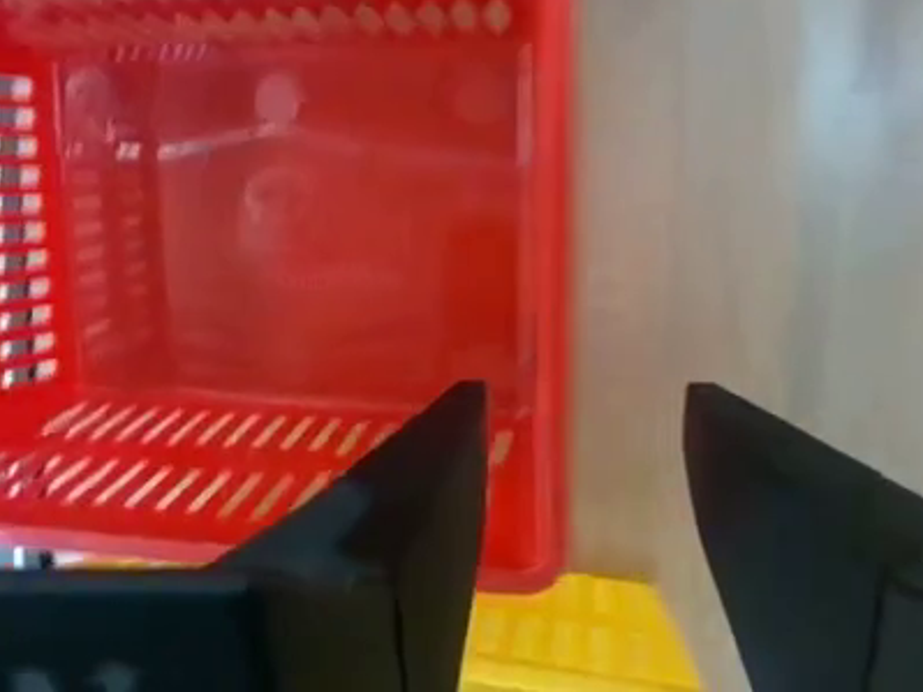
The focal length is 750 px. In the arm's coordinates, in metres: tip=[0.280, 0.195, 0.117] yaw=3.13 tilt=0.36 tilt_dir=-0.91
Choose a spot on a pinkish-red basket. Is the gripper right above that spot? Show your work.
Pinkish-red basket: at (216, 253)
Where the gripper would land: (646, 318)
Error right in the picture ≈ -0.144 m
Error up in the picture ≈ 0.020 m
Picture right, in the arm's axes = (cos(yaw), sin(yaw)) = (cos(3.13), sin(3.13)) = (-1.000, 0.012)
Picture up, in the arm's axes = (-sin(yaw), cos(yaw)) = (-0.012, -1.000)
Move = error right × picture right + error up × picture up = -0.144 × (-1.000, 0.012) + 0.020 × (-0.012, -1.000) = (0.144, -0.022) m
New position = tip + move = (0.280, 0.195) + (0.144, -0.022) = (0.424, 0.173) m
Distance to move = √(0.144² + (-0.022)²) = 0.146 m
Lined up (within 0.02 m)? 0.146 ≥ 0.02, so no
